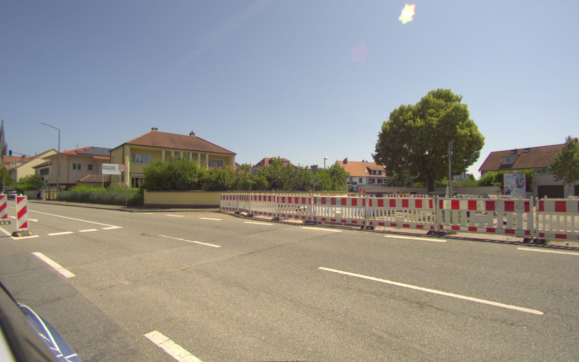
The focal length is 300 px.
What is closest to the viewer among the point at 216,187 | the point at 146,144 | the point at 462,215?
the point at 462,215

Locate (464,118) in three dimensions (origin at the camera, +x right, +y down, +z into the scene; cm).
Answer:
(1825, -609, 3057)

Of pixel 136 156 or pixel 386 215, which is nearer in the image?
pixel 386 215

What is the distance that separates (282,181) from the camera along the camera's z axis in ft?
71.2

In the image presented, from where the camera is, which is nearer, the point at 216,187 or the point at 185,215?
the point at 185,215

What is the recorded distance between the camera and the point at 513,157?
190 ft

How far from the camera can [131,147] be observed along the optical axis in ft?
125

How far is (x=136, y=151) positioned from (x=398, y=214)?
34423mm

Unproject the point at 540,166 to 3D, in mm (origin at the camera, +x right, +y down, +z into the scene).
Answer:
(44984, -2319, 52908)

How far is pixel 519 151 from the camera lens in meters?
59.2

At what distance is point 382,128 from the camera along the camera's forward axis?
34760mm

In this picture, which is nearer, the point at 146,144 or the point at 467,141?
the point at 467,141

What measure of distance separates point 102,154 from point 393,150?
45260 mm

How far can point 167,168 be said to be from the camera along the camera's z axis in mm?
21066

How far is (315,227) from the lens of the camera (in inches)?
413

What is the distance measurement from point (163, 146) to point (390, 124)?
28.5 m

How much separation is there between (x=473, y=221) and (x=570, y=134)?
70.8 feet

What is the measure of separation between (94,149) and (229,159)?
80.2 feet

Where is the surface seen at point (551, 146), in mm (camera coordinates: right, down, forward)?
(48472, -5998, 54803)

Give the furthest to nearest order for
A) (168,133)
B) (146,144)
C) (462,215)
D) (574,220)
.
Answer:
(168,133)
(146,144)
(574,220)
(462,215)

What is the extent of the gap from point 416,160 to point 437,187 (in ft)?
19.3

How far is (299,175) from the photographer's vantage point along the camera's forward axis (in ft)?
73.3

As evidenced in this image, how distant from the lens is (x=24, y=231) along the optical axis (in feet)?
31.4
